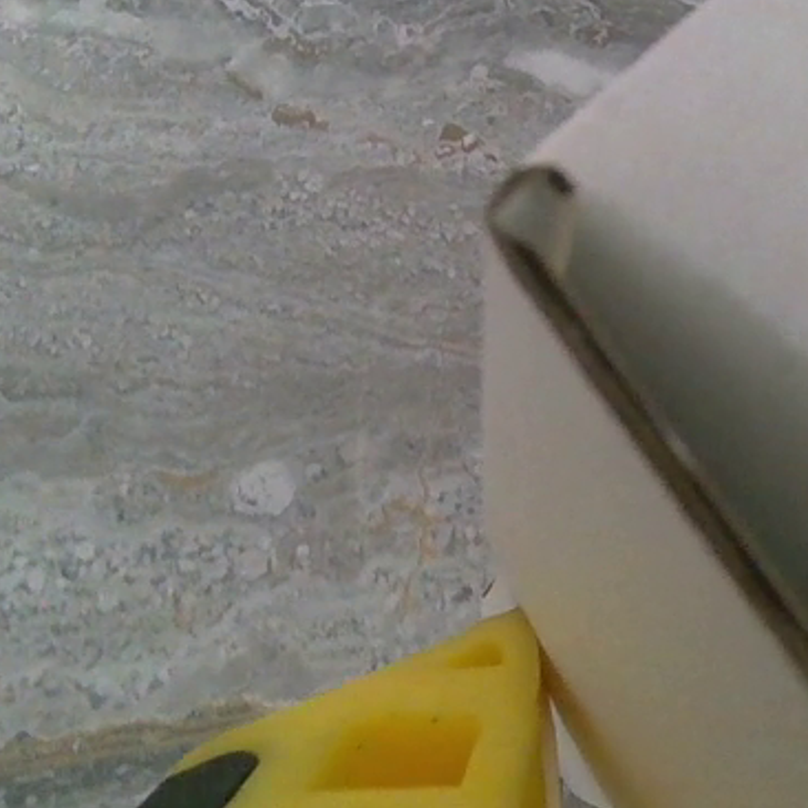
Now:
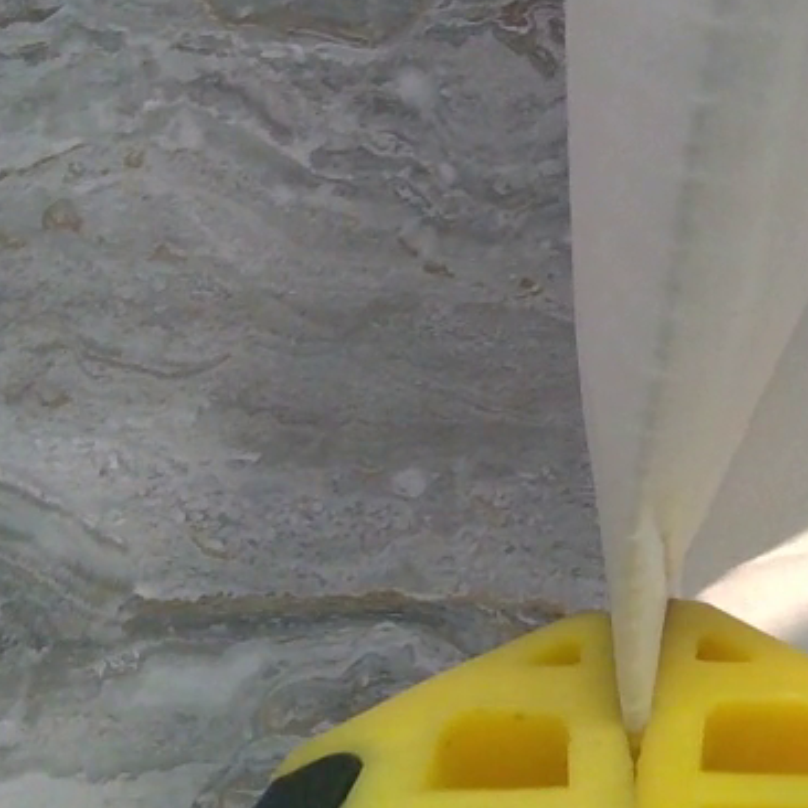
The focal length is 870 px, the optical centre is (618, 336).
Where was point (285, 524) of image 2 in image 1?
[19, 592]
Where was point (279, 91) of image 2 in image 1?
out of view
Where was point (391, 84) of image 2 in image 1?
out of view
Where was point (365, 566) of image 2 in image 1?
[184, 658]
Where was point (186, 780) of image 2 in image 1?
out of view
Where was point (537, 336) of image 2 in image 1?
[479, 216]
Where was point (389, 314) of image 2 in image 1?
[214, 195]
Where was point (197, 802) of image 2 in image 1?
out of view
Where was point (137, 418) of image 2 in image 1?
out of view
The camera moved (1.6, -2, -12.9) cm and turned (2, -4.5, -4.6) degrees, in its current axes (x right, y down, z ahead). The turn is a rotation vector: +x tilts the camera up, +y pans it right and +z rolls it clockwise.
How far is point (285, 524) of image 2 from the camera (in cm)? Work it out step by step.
Same point in image 1: (19, 592)
Lens distortion: too large to triangulate
Depth ≈ 27.3 cm
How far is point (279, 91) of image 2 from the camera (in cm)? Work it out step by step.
Same point in image 1: out of view, so can't triangulate
Depth ≈ 35.4 cm
